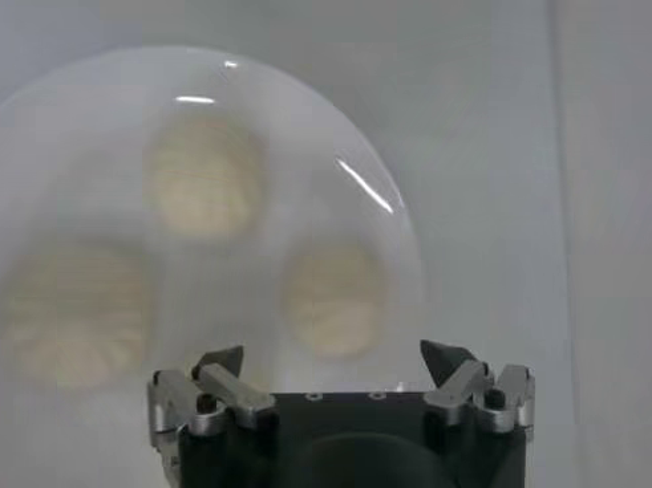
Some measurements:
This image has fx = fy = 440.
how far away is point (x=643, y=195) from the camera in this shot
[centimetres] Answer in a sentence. Point (x=643, y=195) lies at roughly 47.4cm from the camera.
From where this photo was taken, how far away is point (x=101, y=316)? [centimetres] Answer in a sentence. The range from the camera to point (x=101, y=316) is 26.3cm.
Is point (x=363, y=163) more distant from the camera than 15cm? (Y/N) Y
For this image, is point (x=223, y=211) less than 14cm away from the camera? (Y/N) N
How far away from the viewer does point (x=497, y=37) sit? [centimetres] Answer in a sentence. The range from the camera to point (x=497, y=37) is 45.4cm.
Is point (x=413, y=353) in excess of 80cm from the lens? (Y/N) N
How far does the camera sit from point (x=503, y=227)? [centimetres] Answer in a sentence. In this image, the depth of point (x=503, y=227) is roughly 42.5cm.
